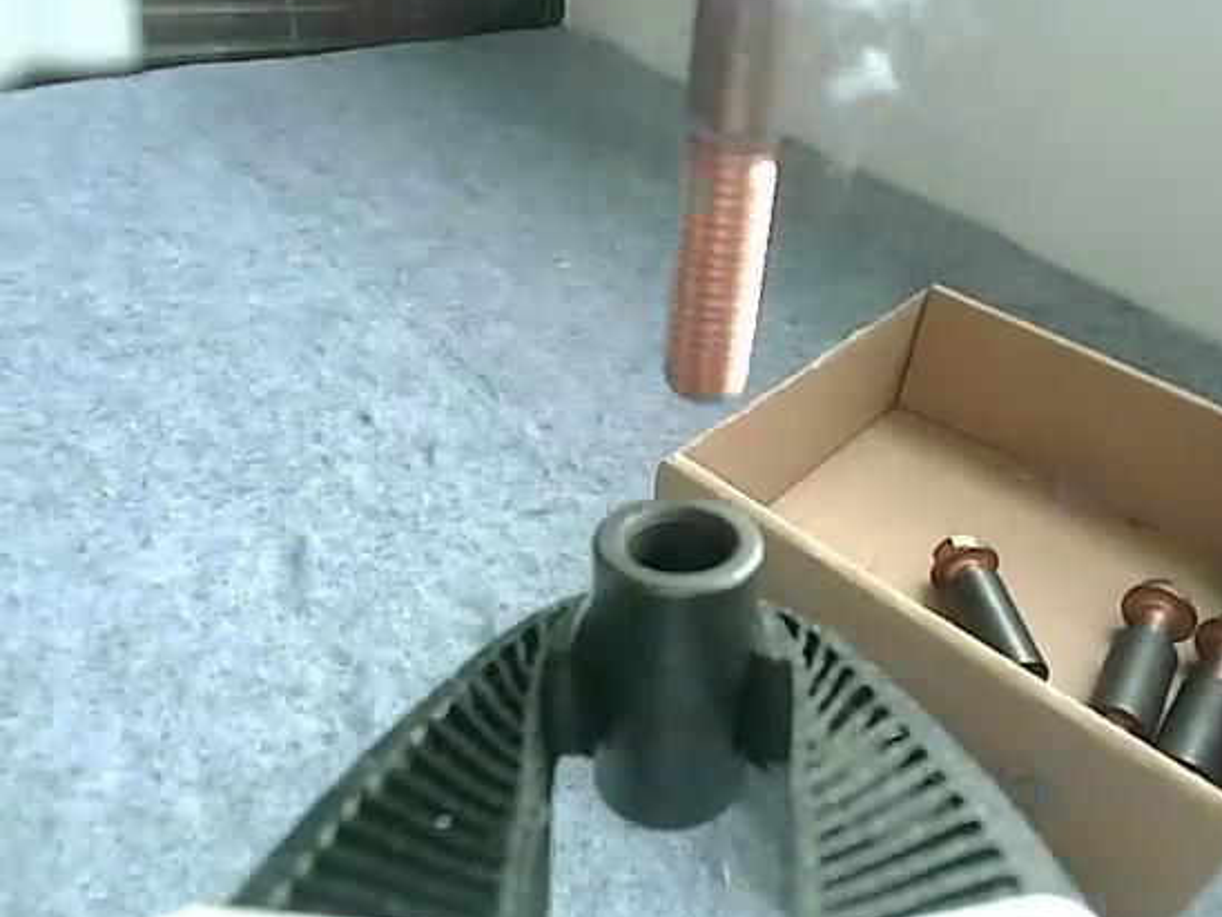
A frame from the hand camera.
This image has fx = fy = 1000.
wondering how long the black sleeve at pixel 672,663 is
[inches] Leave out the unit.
1.5
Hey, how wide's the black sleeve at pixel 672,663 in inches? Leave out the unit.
1.0
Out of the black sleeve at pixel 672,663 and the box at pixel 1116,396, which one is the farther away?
box
